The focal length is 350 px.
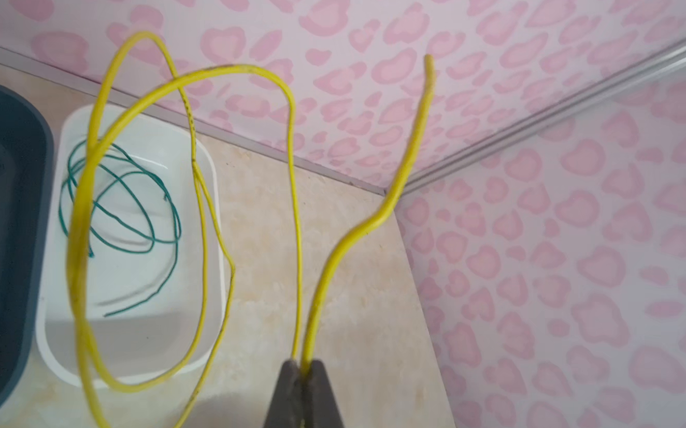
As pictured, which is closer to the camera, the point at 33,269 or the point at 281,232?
the point at 33,269

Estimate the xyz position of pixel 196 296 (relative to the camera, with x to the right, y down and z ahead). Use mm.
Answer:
(-169, 87, 388)

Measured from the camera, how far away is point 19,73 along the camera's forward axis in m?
0.327

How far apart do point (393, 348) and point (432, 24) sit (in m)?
0.542

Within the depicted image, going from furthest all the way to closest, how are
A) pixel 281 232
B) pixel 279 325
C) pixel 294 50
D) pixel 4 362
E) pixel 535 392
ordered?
pixel 535 392 → pixel 281 232 → pixel 279 325 → pixel 294 50 → pixel 4 362

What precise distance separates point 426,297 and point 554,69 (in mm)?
547

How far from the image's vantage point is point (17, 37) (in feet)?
1.054

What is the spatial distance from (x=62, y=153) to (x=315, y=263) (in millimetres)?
410

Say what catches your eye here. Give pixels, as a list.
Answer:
- dark green cable (174, 216)
- white bin (46, 338)
- yellow cable (79, 248)

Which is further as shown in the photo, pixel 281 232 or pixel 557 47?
pixel 557 47

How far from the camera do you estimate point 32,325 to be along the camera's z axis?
226mm

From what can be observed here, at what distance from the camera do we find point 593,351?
0.749m

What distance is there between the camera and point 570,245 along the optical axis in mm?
781

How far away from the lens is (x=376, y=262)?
2.555 ft

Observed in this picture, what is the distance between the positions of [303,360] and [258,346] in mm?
399

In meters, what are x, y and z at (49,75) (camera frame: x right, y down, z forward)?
(-0.340, -0.149, 0.352)

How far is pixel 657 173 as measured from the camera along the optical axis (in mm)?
716

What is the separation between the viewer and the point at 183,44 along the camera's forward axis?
1.290 feet
